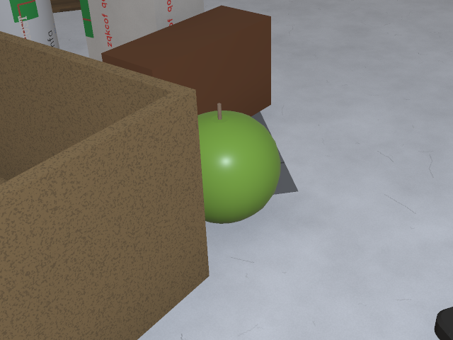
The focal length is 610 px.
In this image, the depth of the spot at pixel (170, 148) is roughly 296 mm.
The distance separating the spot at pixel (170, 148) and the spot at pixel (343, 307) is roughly 132 mm.
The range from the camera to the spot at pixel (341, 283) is 352 mm.
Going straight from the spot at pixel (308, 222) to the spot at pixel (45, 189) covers 206 mm.
